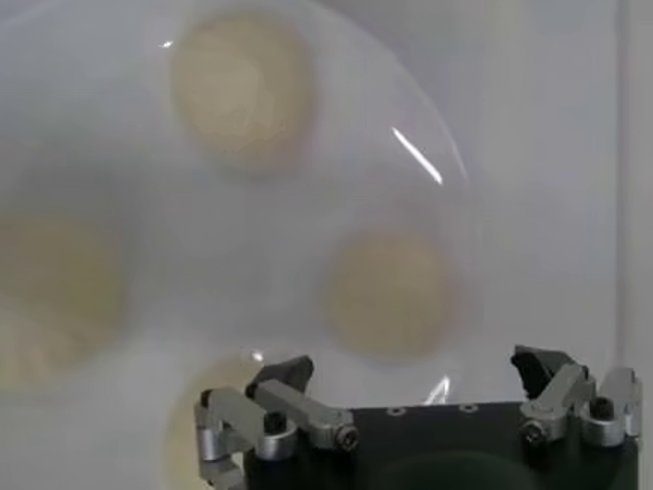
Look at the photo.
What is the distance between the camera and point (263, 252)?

12.2 inches from the camera.

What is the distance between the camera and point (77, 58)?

10.8 inches from the camera.

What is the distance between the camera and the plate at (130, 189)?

11.3 inches from the camera.

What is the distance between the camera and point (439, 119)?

14.1 inches from the camera.

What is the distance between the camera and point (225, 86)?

11.9 inches from the camera.

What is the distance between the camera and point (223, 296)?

11.8 inches from the camera.

